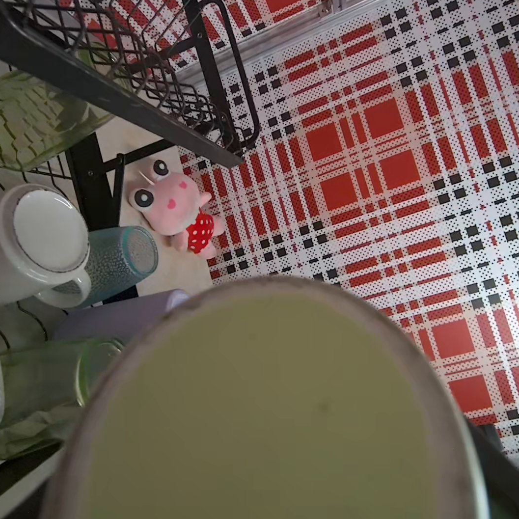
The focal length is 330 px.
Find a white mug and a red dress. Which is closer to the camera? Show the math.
White mug: at (16, 245), depth ≈ 24.7 cm
Red dress: at (203, 227), depth ≈ 65.9 cm
Comparison: 24.7 < 65.9
Closer to the camera: white mug
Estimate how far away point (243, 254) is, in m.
0.818
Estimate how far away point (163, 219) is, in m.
0.571
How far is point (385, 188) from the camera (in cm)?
74.1
